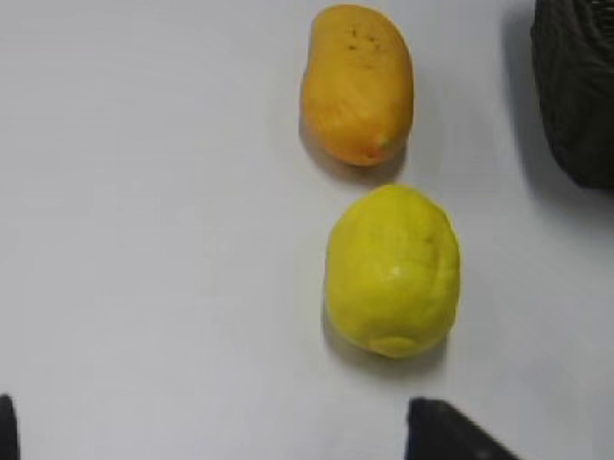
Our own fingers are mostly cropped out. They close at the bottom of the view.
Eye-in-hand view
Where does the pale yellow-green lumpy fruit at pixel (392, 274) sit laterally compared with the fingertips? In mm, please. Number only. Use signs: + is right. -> 85
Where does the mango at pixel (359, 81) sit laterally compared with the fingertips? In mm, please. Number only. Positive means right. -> 87
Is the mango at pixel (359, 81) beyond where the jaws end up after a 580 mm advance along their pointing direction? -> No
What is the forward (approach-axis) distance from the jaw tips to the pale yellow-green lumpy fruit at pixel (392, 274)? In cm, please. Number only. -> 22.1
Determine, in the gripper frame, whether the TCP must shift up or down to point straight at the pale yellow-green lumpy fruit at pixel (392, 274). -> down
